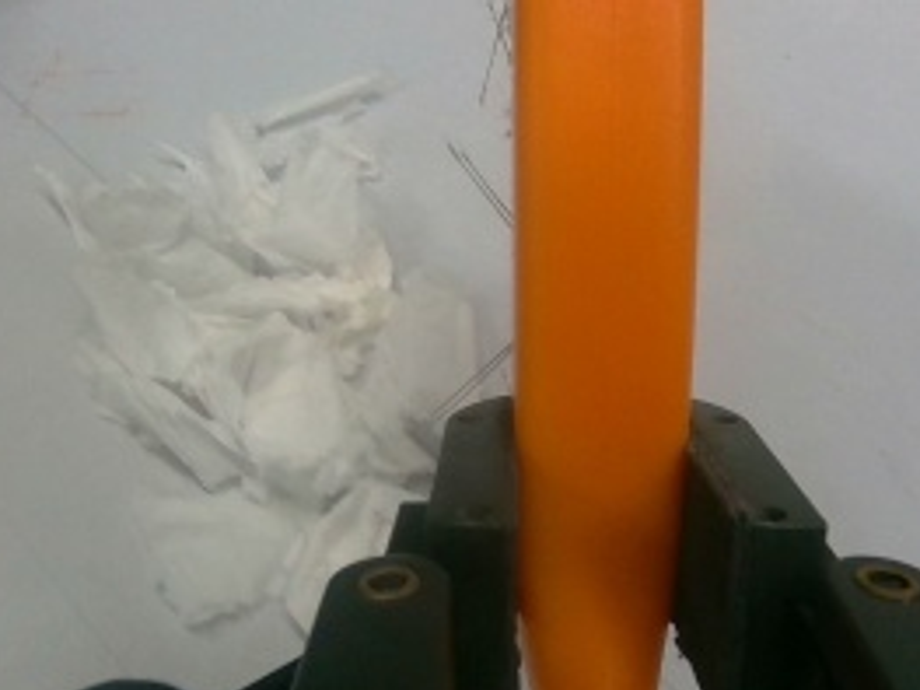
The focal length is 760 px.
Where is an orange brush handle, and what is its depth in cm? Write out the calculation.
Location: (610, 50)
Edges: (519, 420), (687, 420)
Apparent size = 687 - 519 = 168 px
Real size ≈ 2.0 cm
Depth = focal length × real size / apparent size = 760 × 2.0 / 168 = 9.0 cm
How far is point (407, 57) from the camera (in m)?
0.284
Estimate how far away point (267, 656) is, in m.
0.194
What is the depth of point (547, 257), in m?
0.087
